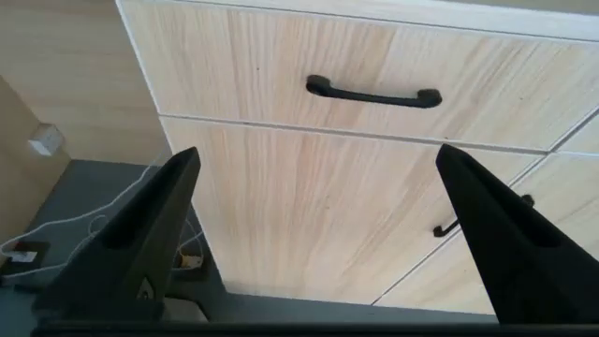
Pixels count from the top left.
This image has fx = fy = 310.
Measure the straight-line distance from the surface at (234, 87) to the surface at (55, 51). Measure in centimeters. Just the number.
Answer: 74.0
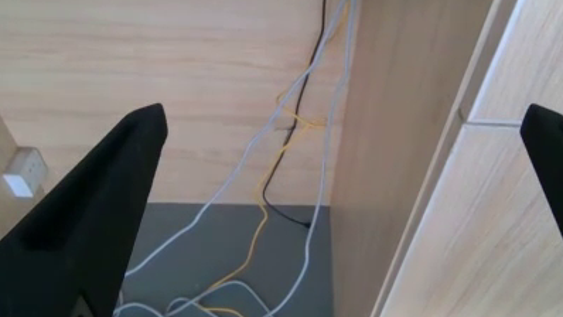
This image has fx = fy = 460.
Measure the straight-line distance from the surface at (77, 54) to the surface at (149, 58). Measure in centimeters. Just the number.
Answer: 12.7
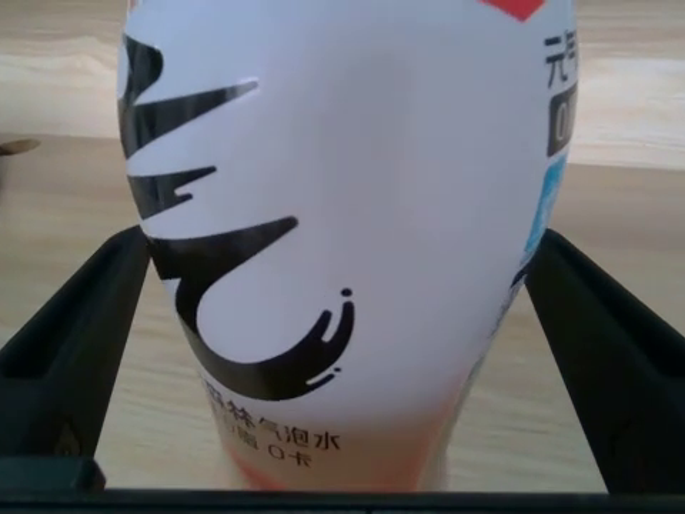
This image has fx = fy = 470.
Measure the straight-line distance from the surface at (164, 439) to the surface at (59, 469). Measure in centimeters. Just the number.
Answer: 13.6
